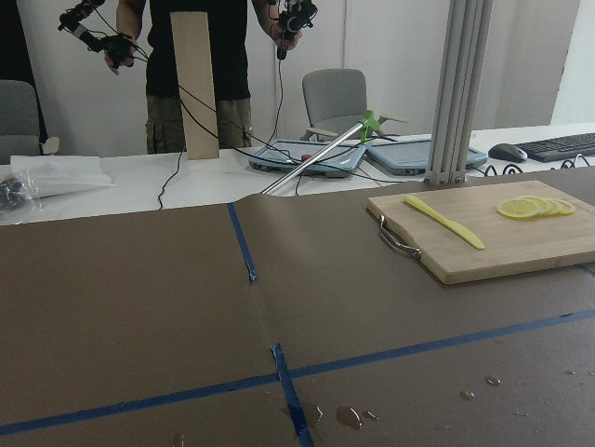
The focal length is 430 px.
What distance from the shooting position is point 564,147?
1.344m

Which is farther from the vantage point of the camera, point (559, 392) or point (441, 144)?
point (441, 144)

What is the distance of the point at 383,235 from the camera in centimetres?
61.1

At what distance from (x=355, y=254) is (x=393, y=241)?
0.060 meters

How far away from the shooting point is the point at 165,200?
3.305 ft

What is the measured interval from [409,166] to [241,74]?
784 millimetres

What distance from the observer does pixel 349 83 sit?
2359mm

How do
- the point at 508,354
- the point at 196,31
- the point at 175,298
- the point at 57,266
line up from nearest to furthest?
the point at 508,354, the point at 175,298, the point at 57,266, the point at 196,31

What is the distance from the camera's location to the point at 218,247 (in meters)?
0.589

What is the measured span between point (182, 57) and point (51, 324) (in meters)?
0.909

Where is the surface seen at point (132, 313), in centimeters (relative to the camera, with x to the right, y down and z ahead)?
(-17.6, 9.3, 45.9)

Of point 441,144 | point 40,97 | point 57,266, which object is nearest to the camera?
point 57,266

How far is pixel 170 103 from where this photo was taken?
1.543 m

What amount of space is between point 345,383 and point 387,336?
7.6 centimetres

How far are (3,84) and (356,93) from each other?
67.99 inches

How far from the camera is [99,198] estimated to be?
3.342 ft

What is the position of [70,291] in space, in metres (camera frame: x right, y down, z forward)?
(-0.262, 0.075, 0.497)

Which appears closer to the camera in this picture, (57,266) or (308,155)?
(57,266)

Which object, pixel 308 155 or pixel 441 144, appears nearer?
pixel 441 144

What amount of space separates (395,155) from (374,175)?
0.122 metres

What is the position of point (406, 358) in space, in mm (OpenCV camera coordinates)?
(100, 122, 397)

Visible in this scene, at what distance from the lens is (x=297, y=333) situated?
0.428 m

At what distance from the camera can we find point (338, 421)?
1.102ft
